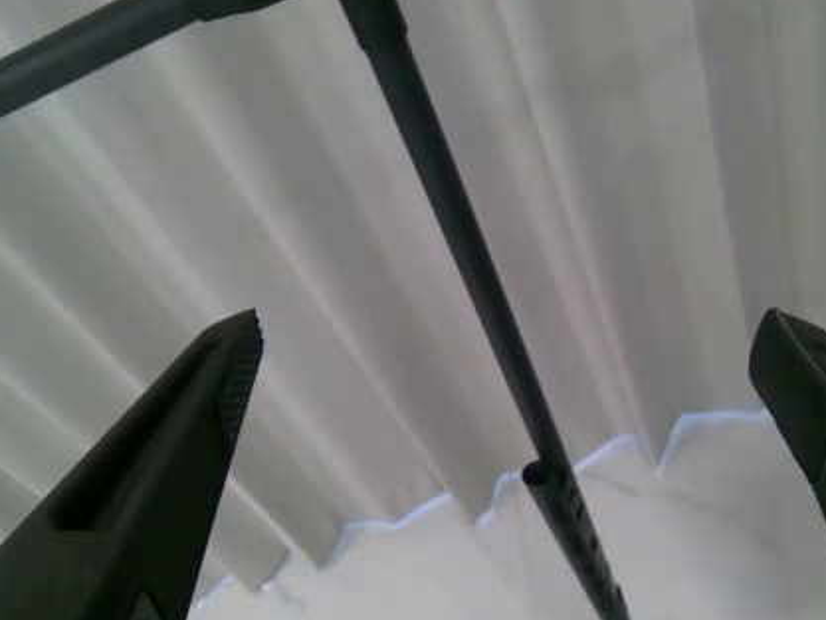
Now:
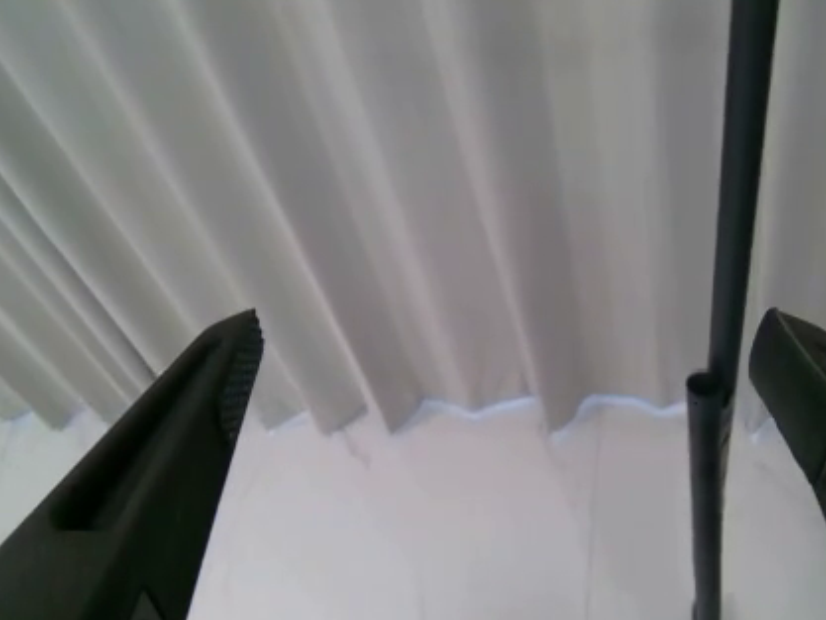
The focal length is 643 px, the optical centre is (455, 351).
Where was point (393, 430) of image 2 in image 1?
[321, 565]
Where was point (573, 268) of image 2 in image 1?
[445, 363]
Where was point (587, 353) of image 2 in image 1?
[484, 436]
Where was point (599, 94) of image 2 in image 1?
[415, 208]
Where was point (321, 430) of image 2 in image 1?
[249, 588]
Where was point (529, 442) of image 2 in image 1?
[455, 536]
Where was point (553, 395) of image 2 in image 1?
[464, 485]
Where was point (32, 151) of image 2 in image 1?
out of view
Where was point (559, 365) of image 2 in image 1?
[461, 455]
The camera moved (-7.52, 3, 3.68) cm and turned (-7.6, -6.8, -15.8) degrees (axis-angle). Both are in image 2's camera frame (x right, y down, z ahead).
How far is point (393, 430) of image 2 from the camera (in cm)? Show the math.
Same point in image 1: (321, 565)
Lens distortion: small
Without the rotation = (321, 565) rotated by (7.6, 6.8, 15.8) degrees = (362, 440)
Disparity in x = 362 − 393 = -31 px
Pixels from centre = 362 − 455 = -93 px
Depth = (focal length × move right − pixels from centre × move ahead) ÷ disparity = (643 × (-7.52) − (-93) × 3.68) ÷ (-31) = (-4835.36 − (-342.24)) ÷ (-31) = -4493.12 ÷ (-31) = 144.9 cm
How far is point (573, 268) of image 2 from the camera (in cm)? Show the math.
Same point in image 1: (445, 363)
Lens distortion: small
Without the rotation = (445, 363) rotated by (7.6, 6.8, 15.8) degrees = (530, 286)
Disparity in x = 530 − 573 = -43 px
Pixels from centre = 530 − 455 = 75 px
Depth = (focal length × move right − pixels from centre × move ahead) ÷ disparity = (643 × (-7.52) − 75 × 3.68) ÷ (-43) = (-4835.36 − 276) ÷ (-43) = -5111.36 ÷ (-43) = 118.9 cm
